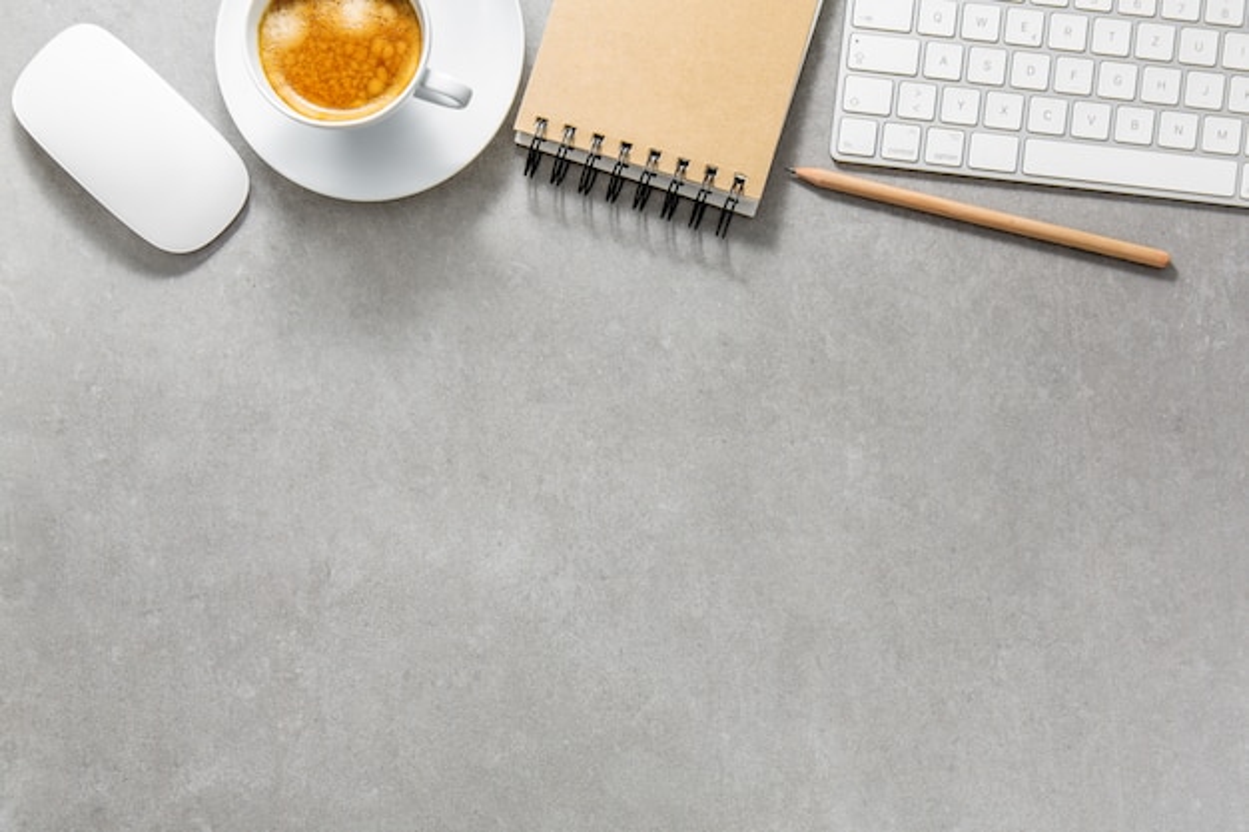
Longest dimension, the wooden pencil at <982, 216> vs the black spiral binding at <641, 178>: which is greater? The wooden pencil.
What's the actual width across the white computer mouse at <130, 140>? Report lengths in cm. Roughly 6 centimeters.
Does the wooden pencil at <982, 216> fit in 2 centimeters of space side to side? Yes.
Okay, and how long is the keyboard key at <1130, 168>? Report lengths in cm. Roughly 9 centimeters.
